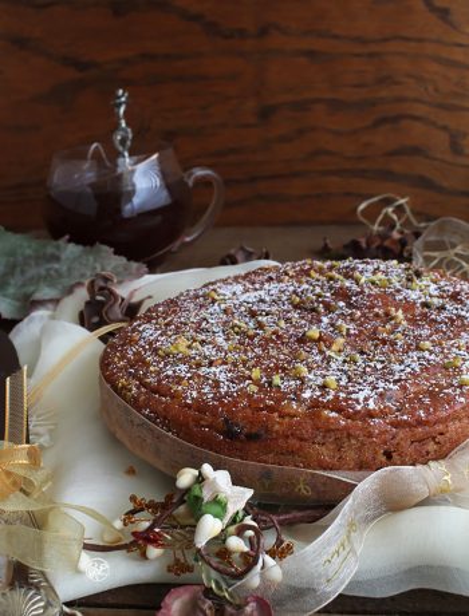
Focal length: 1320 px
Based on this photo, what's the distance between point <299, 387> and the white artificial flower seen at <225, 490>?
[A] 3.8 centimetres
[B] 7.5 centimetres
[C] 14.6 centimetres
[B]
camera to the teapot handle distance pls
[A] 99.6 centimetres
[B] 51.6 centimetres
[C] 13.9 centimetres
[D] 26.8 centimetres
[A]
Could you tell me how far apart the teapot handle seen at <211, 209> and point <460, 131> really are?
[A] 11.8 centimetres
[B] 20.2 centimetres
[B]
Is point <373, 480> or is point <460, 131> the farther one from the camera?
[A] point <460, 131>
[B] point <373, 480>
[A]
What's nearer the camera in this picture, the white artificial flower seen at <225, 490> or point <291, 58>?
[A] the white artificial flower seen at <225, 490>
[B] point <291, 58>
[A]
